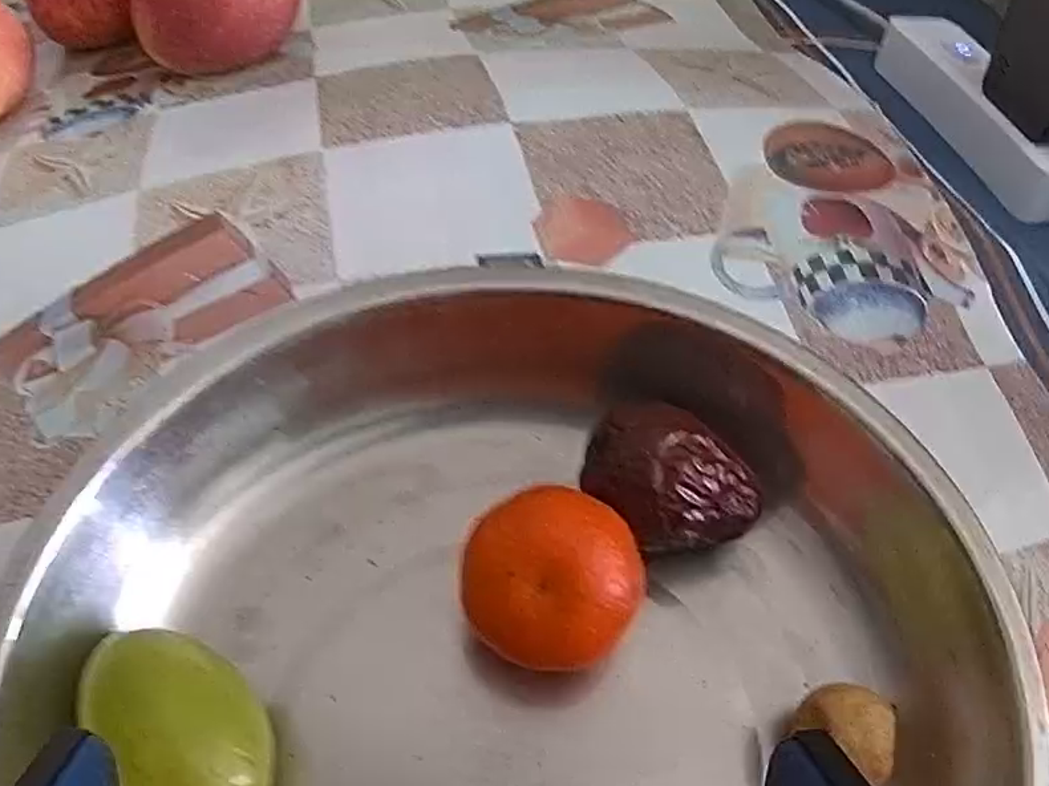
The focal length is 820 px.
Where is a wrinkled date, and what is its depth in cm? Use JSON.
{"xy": [679, 486], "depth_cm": 17.6}
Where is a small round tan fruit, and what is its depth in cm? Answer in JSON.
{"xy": [849, 713], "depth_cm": 15.5}
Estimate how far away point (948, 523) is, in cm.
16.1
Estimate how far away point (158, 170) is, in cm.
26.9
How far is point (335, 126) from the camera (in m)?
0.271
